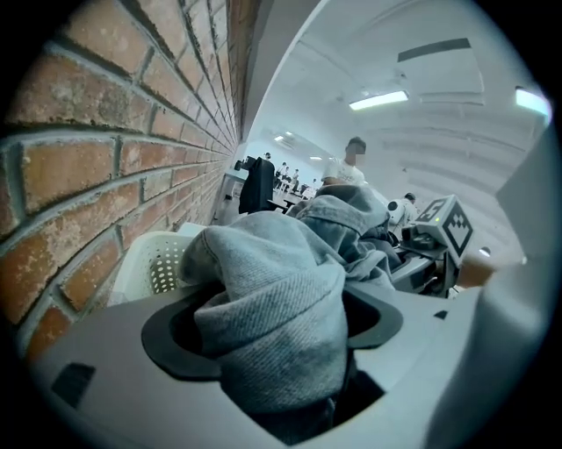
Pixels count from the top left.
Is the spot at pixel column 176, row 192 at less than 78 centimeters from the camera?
Yes.
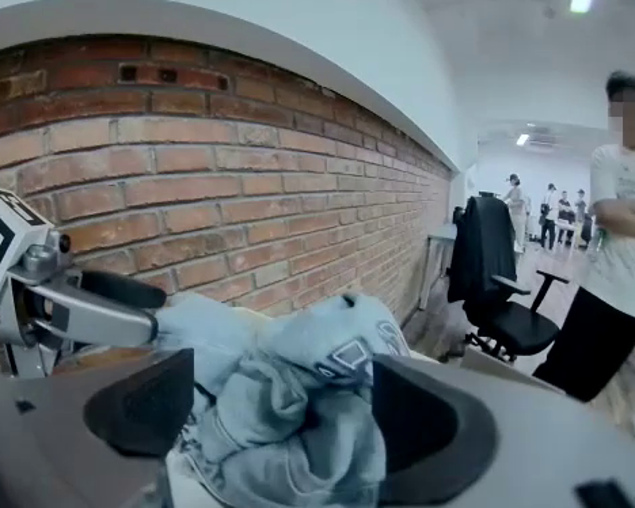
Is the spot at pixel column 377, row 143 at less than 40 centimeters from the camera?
No.
